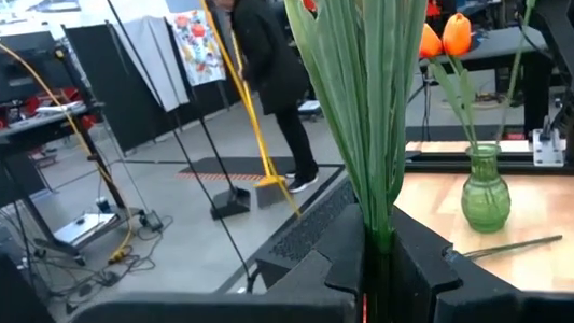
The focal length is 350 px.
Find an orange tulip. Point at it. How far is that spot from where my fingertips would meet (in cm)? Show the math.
Where the fingertips would meet: pixel (372, 227), depth ≈ 11.0 cm
Orange tulip: pixel (458, 27), depth ≈ 40.1 cm
Ahead = object depth − fingertip depth = 40.1 − 11.0 = 29.1 cm
Right of the fingertips ≈ 12.6 cm
Down from the fingertips ≈ -17.9 cm
Distance = √(ahead² + right² + down²) = √(29.1² + 12.6² + (-17.9)²) = 36.4 cm
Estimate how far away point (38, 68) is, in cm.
214.0
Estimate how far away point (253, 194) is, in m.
3.028
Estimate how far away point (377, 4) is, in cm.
8.2
